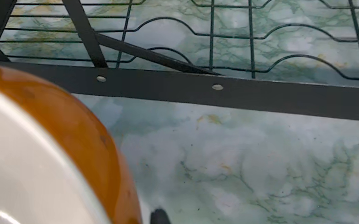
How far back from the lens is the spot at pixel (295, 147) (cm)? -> 29 cm.
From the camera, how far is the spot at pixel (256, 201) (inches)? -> 11 in.
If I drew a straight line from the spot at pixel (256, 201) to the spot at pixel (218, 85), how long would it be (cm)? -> 9 cm.
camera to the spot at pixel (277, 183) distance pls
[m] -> 0.28 m.
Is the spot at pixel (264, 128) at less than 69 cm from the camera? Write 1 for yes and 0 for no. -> 1
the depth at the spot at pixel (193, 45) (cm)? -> 33 cm.
